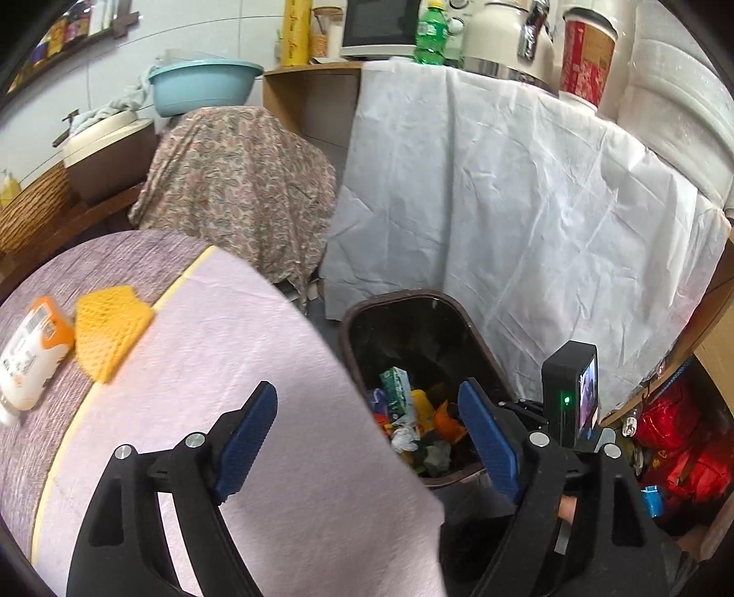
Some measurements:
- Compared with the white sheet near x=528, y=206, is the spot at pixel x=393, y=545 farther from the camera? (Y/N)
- N
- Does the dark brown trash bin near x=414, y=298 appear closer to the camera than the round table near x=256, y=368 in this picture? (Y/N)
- N
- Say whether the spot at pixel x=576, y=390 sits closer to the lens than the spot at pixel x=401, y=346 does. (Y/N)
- Y
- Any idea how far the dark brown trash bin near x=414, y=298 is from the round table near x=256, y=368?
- 0.334 m
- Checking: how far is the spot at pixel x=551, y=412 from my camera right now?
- 0.159 m
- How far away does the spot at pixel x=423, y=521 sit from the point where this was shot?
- 0.125 m
